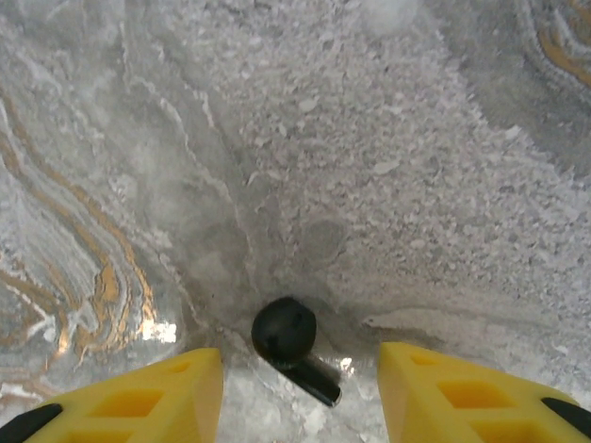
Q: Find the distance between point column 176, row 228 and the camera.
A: 9.2cm
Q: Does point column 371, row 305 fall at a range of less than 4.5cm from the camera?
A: no
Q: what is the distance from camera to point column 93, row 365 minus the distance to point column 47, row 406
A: 3.7cm
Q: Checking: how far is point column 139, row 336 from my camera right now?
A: 9.9cm
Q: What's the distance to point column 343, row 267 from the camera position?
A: 9.2cm
